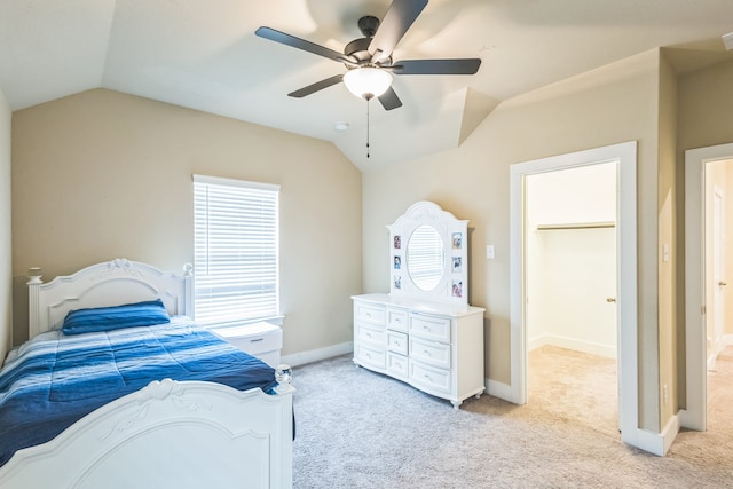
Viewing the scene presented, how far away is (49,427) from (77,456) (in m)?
0.14

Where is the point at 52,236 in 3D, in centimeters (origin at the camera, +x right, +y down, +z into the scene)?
(-246, -6, 284)

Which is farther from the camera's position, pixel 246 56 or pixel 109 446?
pixel 246 56

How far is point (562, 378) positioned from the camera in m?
3.71

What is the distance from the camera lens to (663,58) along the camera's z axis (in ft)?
7.98

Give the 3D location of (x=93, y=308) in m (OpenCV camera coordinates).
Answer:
(-2.12, 0.50, 2.83)

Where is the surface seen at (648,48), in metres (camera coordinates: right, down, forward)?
(1.84, -1.28, 2.37)

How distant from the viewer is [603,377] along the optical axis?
373cm

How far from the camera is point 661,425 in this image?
2.40m

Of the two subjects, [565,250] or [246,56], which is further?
[565,250]

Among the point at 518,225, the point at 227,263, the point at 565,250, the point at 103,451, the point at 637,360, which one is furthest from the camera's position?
the point at 565,250

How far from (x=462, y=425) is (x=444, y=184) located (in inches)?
87.7

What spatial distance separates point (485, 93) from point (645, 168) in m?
1.33

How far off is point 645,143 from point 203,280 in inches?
150

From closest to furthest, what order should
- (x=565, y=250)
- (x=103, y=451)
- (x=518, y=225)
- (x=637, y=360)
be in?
(x=103, y=451) < (x=637, y=360) < (x=518, y=225) < (x=565, y=250)

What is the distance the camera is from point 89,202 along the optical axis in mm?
3004

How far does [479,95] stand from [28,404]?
3.41m

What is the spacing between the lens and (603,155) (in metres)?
2.64

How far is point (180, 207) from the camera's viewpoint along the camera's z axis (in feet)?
11.3

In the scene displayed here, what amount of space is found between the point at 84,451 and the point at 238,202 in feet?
9.11

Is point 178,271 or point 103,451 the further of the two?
point 178,271

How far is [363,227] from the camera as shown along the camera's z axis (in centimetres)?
482

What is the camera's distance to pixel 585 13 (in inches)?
79.0
